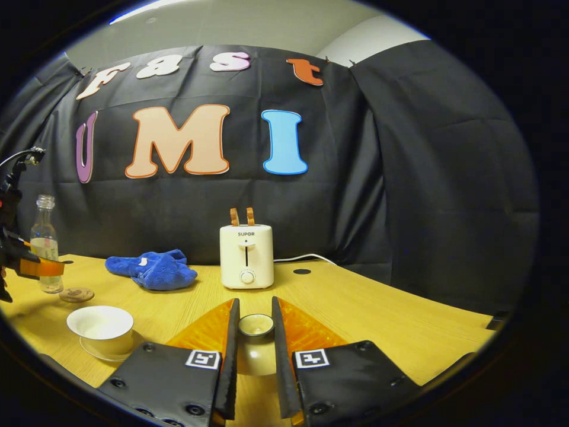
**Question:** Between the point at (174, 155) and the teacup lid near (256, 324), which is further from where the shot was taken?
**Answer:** The point at (174, 155)

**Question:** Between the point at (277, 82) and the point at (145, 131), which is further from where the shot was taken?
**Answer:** The point at (277, 82)

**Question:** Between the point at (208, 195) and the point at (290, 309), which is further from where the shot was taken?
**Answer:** The point at (208, 195)

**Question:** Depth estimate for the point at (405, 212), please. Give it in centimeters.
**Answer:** 58.0 cm

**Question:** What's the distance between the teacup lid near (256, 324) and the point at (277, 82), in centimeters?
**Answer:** 97.3 cm

